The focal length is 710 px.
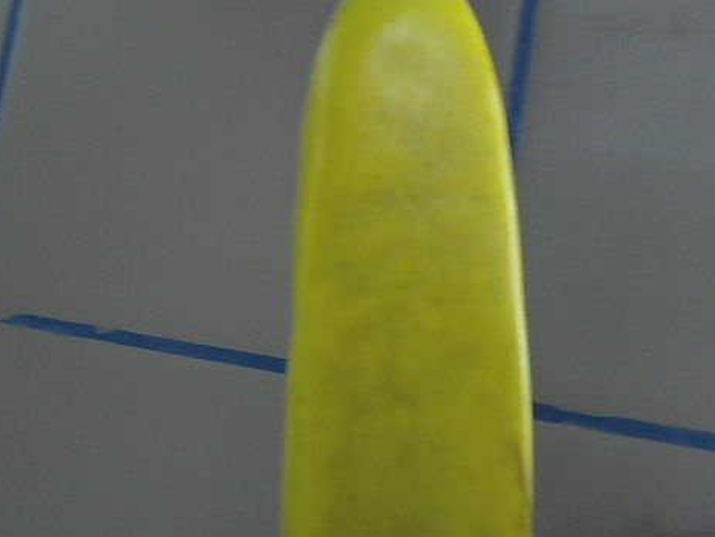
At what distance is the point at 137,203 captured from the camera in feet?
1.689

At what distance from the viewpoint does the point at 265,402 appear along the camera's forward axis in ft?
1.549

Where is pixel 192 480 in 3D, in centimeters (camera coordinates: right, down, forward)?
(-11.1, 14.3, 47.5)

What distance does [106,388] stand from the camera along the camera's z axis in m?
0.500

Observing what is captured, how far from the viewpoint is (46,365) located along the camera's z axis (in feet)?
1.684

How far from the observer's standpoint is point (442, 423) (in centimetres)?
13.3

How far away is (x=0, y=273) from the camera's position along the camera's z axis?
53.4 cm

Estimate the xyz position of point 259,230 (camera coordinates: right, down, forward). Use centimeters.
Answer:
(-6.8, -2.7, 49.0)

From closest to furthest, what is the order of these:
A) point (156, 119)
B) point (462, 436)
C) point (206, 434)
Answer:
point (462, 436) < point (206, 434) < point (156, 119)

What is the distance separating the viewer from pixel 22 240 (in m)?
0.534

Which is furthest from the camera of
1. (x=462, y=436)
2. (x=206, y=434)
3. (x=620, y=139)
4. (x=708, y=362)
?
(x=206, y=434)

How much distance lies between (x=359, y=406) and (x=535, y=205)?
341 millimetres

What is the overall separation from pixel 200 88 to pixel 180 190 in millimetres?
77

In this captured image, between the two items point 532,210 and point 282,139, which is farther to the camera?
point 282,139

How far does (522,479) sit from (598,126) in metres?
0.354

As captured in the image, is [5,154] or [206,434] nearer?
[206,434]

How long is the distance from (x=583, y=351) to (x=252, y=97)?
281mm

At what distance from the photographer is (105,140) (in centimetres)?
52.9

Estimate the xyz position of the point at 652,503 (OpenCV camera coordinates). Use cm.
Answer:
(16.7, 13.4, 41.2)

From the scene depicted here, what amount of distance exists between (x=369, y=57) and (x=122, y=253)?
404mm

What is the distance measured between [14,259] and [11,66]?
158 millimetres

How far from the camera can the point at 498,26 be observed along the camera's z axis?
0.471 metres
